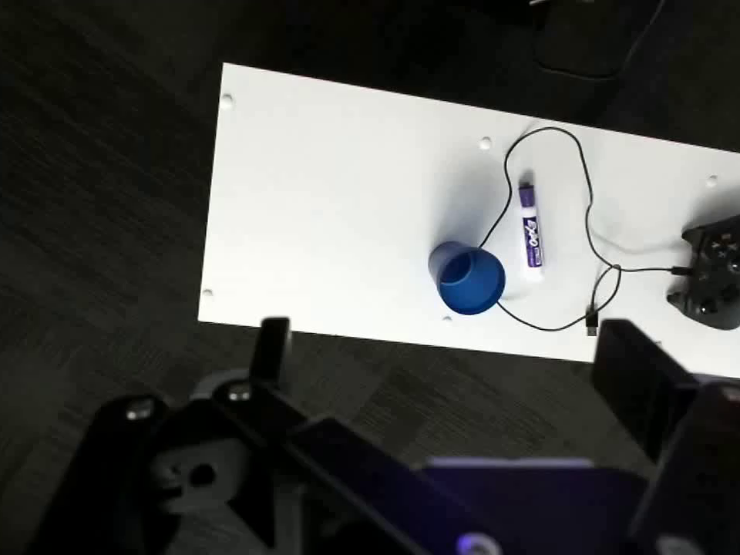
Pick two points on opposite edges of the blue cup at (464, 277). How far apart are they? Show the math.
Physical span ~ 7.5 cm
Endpoints: (454, 311), (474, 247)
Span in the image = sqrt((474 - 454)**2 + (311 - 247)**2) = 67 px
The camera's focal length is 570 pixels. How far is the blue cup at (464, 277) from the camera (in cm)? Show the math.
Distance = focal length * physical span / span in the image = 570 * 7.5 / 67 = 63.8 cm
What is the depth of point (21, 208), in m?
1.245
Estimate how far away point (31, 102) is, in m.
1.189
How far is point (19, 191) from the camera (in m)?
1.234
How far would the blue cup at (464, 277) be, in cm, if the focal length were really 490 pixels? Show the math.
Distance = focal length * physical span / span in the image = 490 * 7.5 / 67 = 54.9 cm
